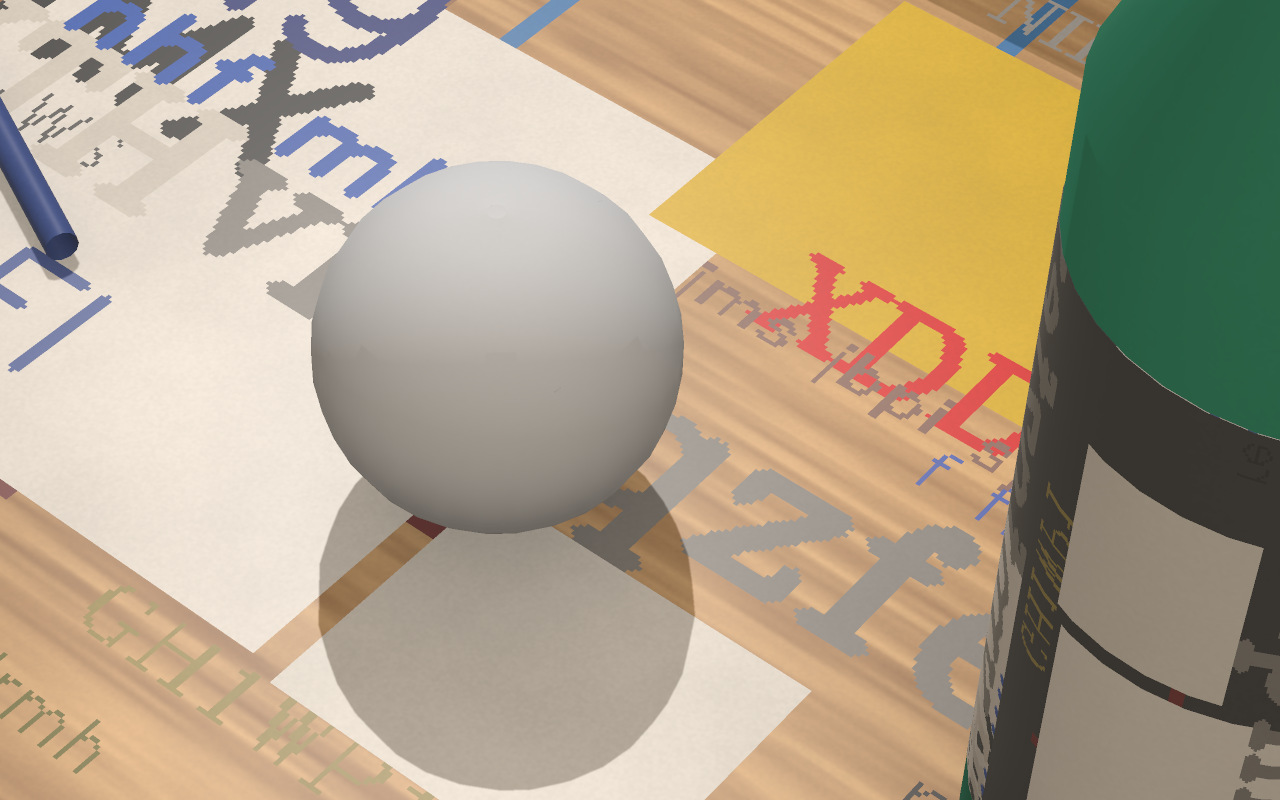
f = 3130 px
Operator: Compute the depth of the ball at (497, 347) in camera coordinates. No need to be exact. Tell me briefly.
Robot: I'd estimate 412 mm.
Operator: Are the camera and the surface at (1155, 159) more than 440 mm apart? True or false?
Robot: false
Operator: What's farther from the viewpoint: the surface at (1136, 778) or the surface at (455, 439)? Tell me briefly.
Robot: I'd go with the surface at (455, 439).
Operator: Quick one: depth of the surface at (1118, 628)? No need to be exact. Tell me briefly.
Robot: The camera is 347 mm from the surface at (1118, 628).
